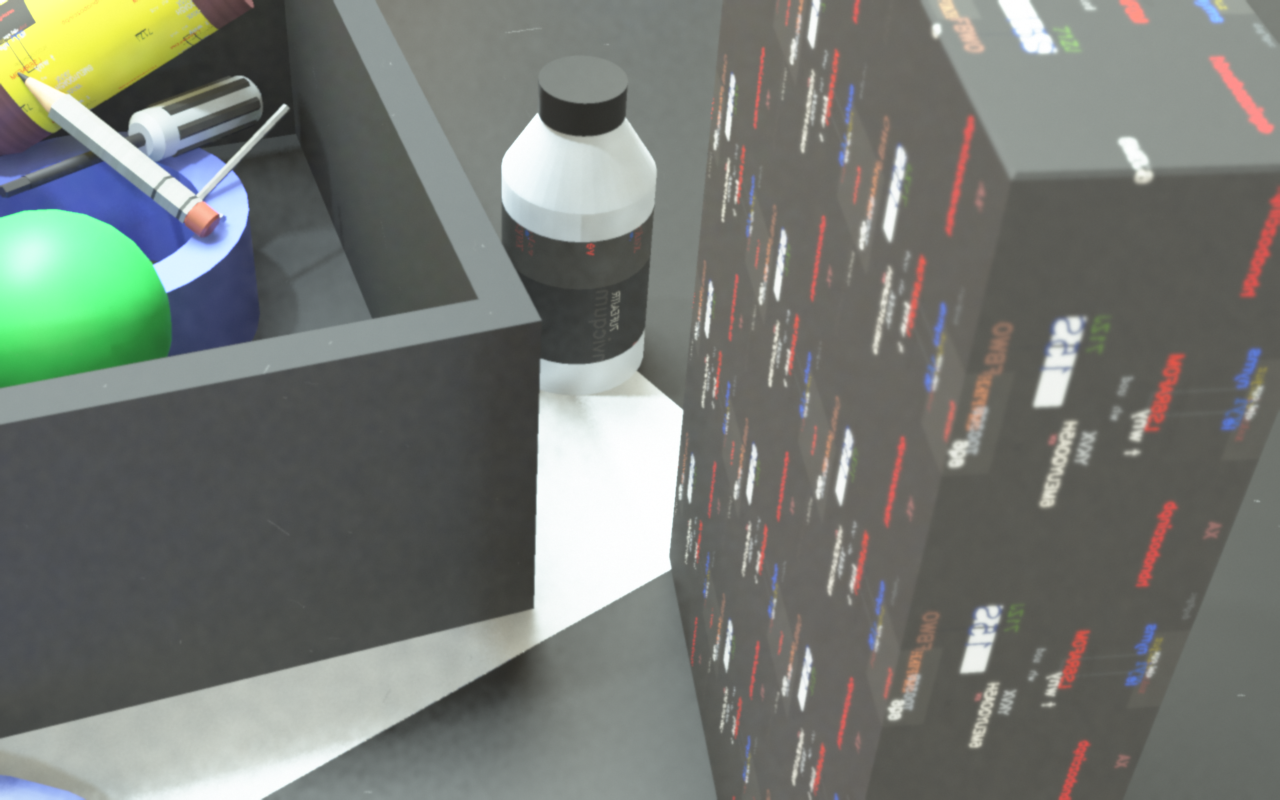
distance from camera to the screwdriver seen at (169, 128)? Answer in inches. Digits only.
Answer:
25.3
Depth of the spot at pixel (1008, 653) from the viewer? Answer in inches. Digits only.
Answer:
12.7
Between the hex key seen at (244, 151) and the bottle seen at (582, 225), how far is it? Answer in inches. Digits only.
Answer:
5.4
